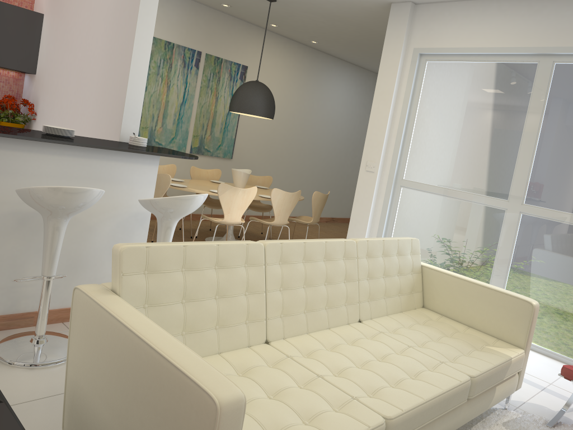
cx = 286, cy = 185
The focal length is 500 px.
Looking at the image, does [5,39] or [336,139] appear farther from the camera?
[336,139]

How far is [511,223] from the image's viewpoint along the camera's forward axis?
4.65 m

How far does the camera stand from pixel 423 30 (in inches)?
211

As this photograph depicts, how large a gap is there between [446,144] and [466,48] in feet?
3.22

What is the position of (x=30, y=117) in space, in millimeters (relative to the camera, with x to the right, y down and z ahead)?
(-2841, -759, 5497)

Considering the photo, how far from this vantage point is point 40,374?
2633 mm

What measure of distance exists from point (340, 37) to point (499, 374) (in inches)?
236

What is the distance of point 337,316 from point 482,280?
8.33ft

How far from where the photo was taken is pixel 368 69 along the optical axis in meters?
10.1

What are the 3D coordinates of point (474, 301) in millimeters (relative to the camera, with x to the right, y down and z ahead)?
(1262, 778, 3330)

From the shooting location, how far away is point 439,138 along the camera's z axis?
523 cm

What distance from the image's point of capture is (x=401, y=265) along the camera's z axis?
3.42 m

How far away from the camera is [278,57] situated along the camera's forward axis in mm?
8367

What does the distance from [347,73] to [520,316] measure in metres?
7.23

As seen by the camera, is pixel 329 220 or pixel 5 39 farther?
pixel 329 220

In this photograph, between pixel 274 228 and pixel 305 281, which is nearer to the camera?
pixel 305 281

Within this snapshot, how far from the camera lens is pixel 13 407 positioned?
232cm

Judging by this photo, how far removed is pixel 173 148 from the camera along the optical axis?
285 inches

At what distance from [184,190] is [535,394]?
12.7ft

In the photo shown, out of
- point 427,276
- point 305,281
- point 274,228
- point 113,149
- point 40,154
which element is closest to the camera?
point 305,281

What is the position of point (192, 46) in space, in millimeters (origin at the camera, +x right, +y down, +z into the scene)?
(-1356, -2010, 7167)

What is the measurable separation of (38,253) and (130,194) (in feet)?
2.29

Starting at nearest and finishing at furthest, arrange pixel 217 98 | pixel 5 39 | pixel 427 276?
1. pixel 427 276
2. pixel 5 39
3. pixel 217 98
